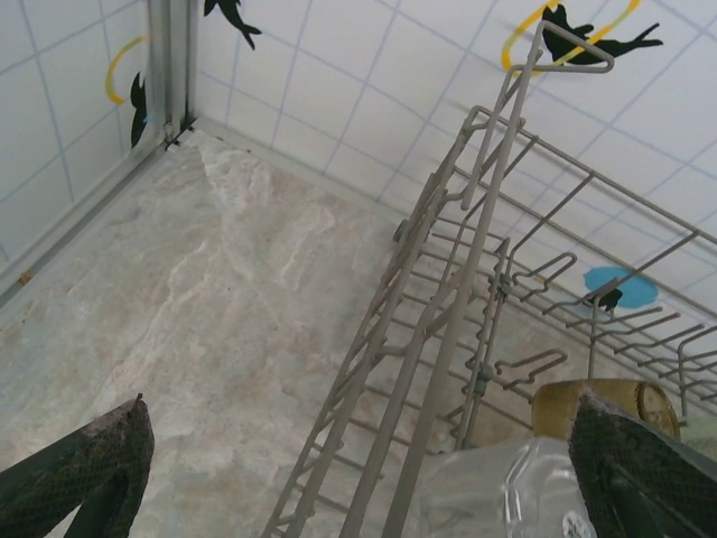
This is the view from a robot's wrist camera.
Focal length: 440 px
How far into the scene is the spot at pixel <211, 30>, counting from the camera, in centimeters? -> 44.2 cm, roughly.
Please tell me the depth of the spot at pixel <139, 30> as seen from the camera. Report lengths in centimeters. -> I'd estimate 41.1 cm.
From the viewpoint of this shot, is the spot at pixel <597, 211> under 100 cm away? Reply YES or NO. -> YES
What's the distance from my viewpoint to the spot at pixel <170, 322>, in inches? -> Somewhere near 14.3 in.
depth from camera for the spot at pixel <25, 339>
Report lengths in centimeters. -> The depth is 32.2 cm.
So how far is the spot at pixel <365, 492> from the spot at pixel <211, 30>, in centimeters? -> It comes to 45.9 cm.
